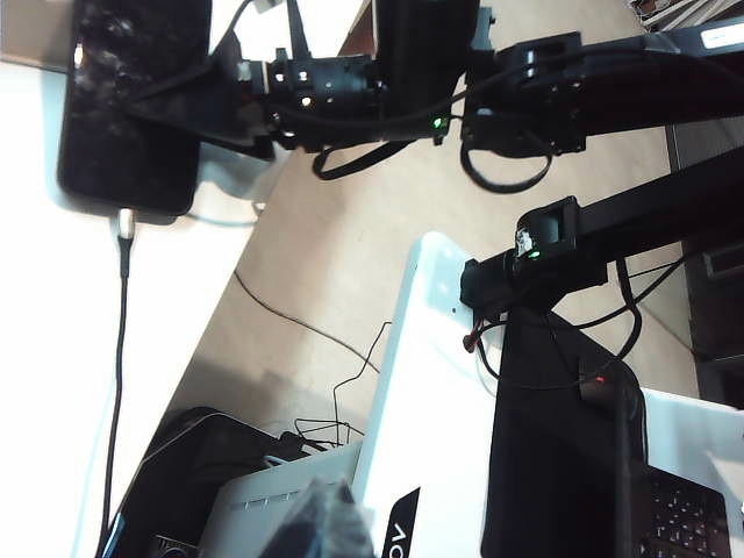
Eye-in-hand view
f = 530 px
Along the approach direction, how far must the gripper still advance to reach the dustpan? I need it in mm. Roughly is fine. I can't see the dustpan here.
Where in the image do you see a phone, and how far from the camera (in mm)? (126, 161), 334 mm
